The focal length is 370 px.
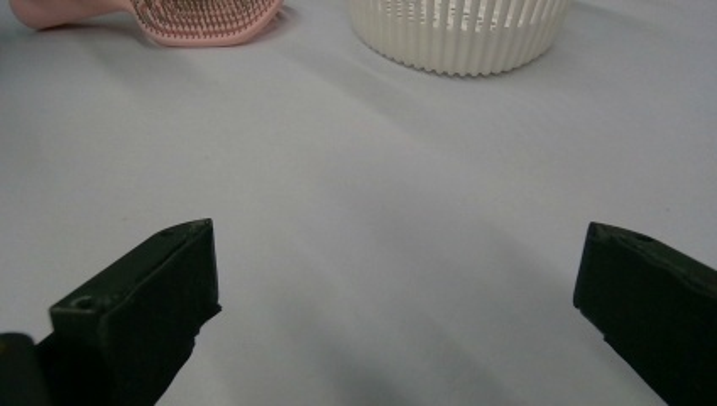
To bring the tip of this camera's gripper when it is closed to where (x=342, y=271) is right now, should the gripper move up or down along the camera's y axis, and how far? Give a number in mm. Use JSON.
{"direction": "down", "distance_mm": 22}

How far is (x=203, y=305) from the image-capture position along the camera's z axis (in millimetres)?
83

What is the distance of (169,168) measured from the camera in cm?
20.0

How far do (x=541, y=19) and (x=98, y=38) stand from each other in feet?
1.108

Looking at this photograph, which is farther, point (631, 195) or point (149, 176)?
point (149, 176)

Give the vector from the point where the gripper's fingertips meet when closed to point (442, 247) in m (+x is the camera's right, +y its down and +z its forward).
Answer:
(0.027, 0.013, 0.044)

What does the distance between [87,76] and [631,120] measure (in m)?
0.356

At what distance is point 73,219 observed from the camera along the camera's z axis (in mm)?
185

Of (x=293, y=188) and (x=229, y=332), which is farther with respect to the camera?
(x=293, y=188)

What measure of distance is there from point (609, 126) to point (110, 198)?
265 millimetres

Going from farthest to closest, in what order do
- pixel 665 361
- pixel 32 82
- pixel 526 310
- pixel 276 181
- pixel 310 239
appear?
pixel 32 82 → pixel 276 181 → pixel 310 239 → pixel 526 310 → pixel 665 361

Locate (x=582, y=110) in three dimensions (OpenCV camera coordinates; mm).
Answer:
(124, -51, 202)

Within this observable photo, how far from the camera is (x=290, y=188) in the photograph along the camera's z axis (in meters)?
0.184

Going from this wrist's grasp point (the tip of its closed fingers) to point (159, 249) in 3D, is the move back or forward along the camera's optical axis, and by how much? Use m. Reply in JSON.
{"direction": "back", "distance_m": 0.039}

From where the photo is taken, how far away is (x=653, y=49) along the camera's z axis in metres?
0.232

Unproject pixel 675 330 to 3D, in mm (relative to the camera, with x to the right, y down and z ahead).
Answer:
(55, 22, 64)

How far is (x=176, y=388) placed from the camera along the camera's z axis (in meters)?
0.130

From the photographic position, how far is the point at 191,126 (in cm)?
22.1

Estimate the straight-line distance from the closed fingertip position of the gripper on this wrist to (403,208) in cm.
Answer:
6.0

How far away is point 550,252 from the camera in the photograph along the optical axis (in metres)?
0.151

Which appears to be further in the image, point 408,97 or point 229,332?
point 408,97

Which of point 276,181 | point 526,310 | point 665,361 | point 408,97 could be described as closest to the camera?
point 665,361

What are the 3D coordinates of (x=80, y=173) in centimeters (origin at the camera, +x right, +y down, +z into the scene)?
(-15.6, -1.6, 20.5)

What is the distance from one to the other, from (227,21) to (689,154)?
12.01 inches

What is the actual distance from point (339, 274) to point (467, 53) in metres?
0.150

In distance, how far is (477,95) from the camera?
217 millimetres
